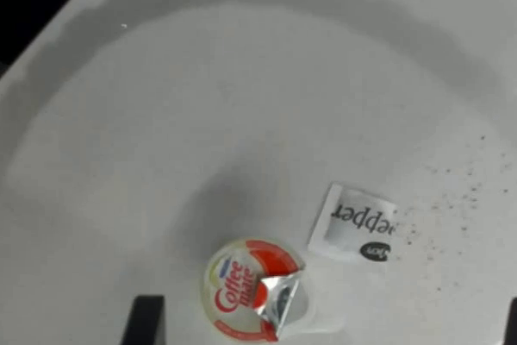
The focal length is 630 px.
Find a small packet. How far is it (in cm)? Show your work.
Location: (353, 228)
Edge pixels: (317, 215), (392, 238)
Size in pixels = √((392 − 317)² + (238 − 215)²) = 78 px
Physical size ≈ 2.8 cm
Depth = focal length × physical size ÷ size in pixels = 630 × 2.8 ÷ 78 = 22.6 cm
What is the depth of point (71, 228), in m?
0.230
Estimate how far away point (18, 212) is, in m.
0.230
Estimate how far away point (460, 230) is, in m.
0.224
